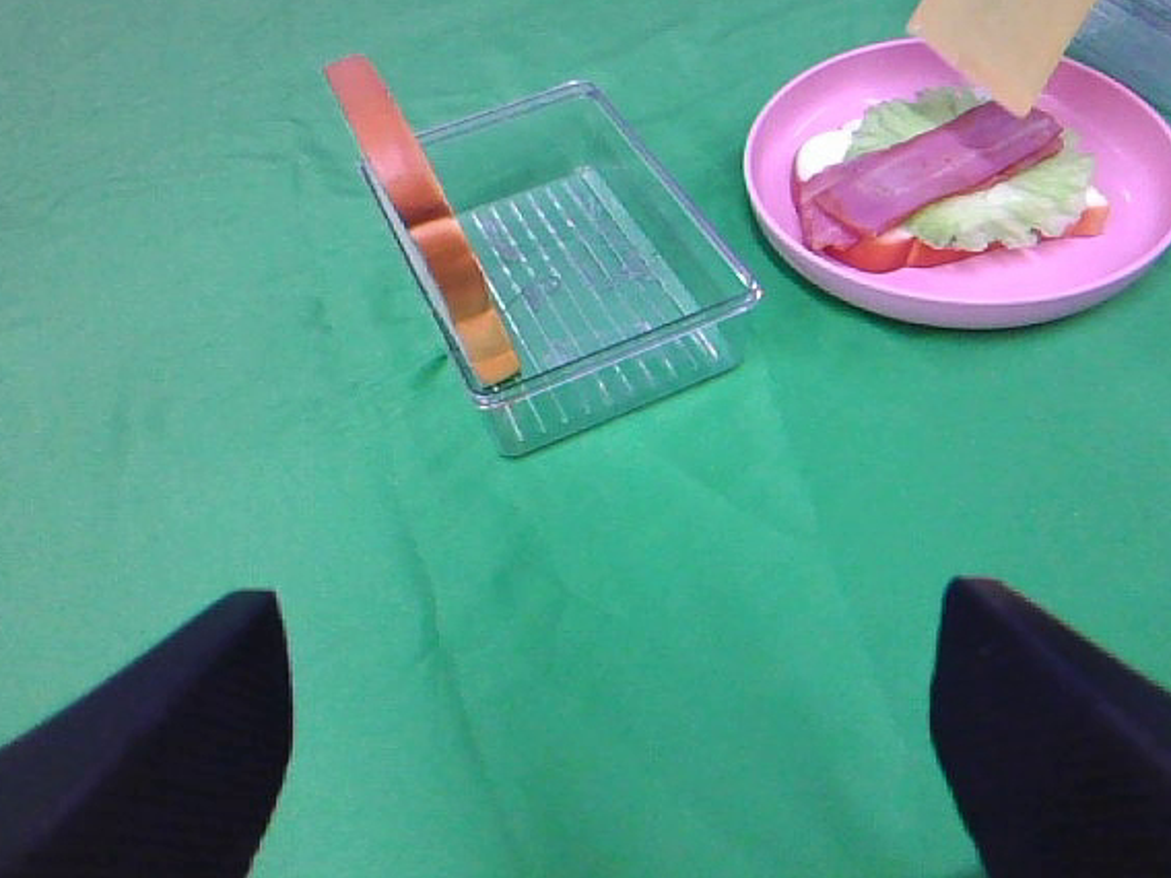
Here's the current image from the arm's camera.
The bacon at <866, 194>, as compared with the plate at <1054, 279>, is found further to the left in the image.
Answer: to be horizontally centred in the photo, the lettuce at <1035, 205> moves left.
To sit at the horizontal centre of the frame, the sandwich at <934, 180> should move left.
